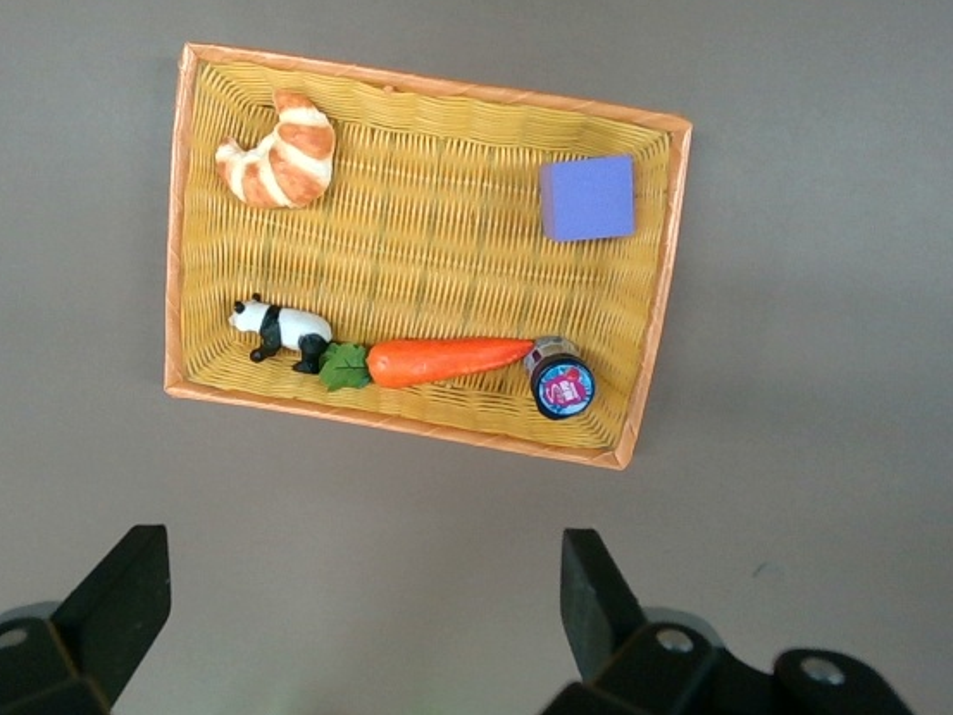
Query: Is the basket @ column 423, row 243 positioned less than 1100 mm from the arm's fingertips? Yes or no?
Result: Yes
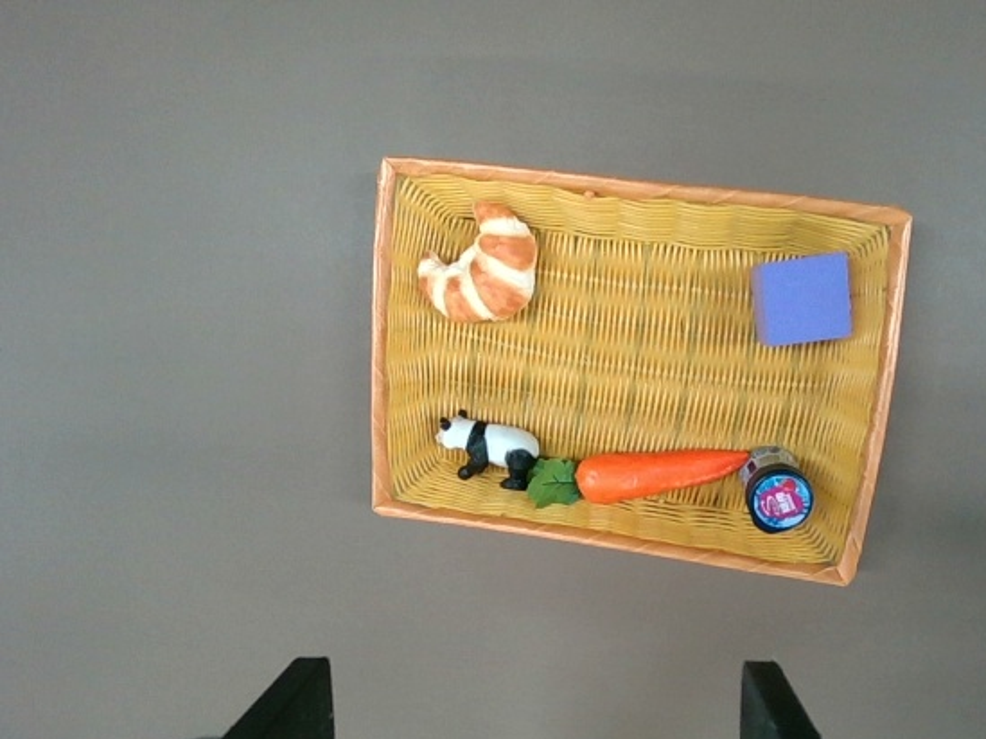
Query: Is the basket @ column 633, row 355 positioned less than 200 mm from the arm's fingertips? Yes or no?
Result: No
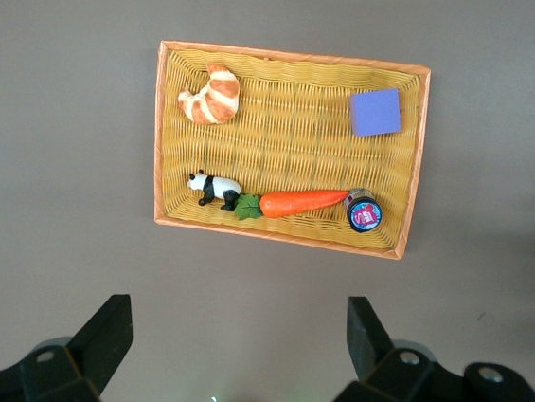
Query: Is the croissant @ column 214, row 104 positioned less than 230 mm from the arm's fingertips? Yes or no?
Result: No
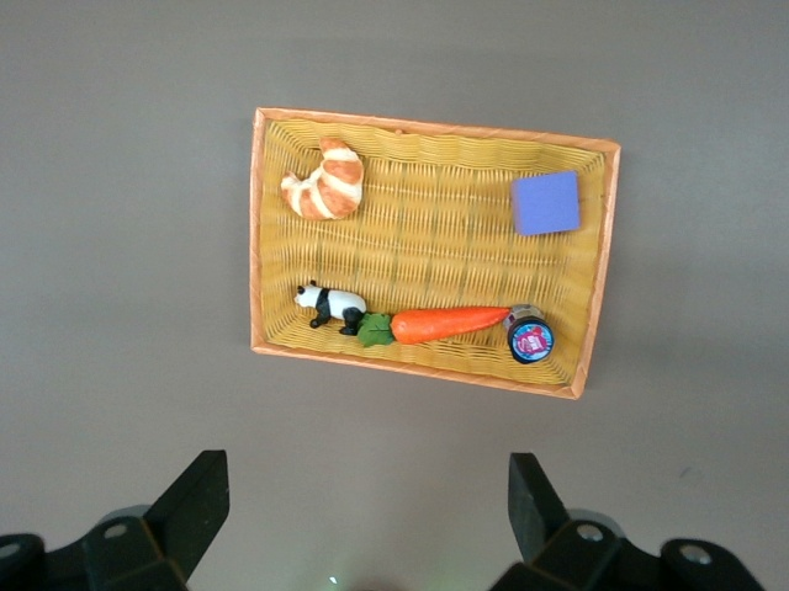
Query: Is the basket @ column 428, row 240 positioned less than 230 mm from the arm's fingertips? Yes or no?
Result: No
